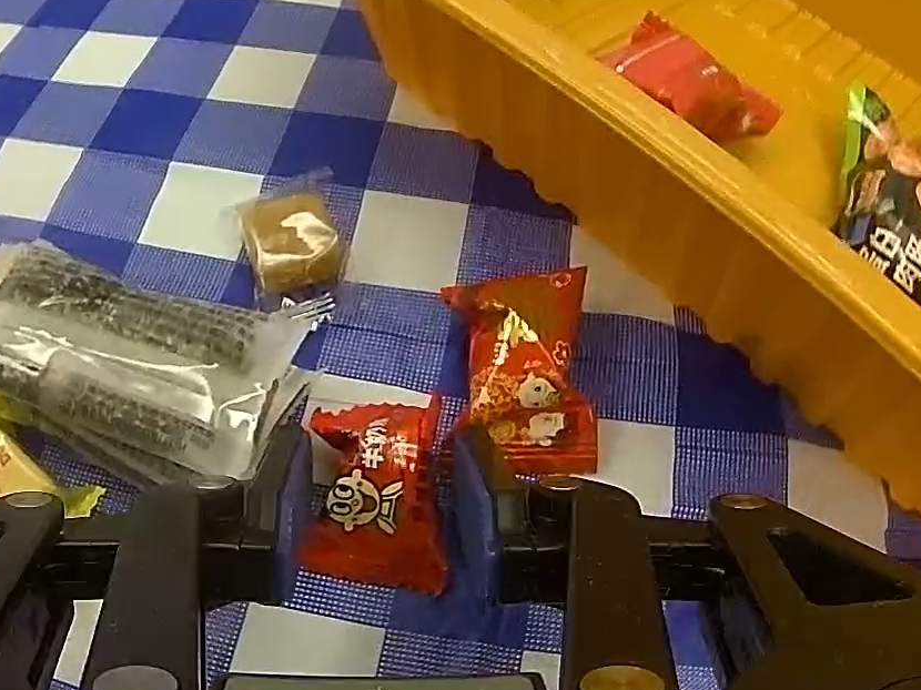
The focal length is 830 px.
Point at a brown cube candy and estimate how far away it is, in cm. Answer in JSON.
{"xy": [292, 236], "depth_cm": 19.7}
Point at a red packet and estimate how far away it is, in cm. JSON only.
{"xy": [686, 75], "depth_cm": 20.3}
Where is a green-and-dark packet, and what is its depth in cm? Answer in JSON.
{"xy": [891, 192], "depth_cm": 18.7}
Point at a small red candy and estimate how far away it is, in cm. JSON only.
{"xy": [375, 491], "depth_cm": 13.2}
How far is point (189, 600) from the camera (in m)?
0.070
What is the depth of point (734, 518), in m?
0.081
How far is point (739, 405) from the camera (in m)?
0.178
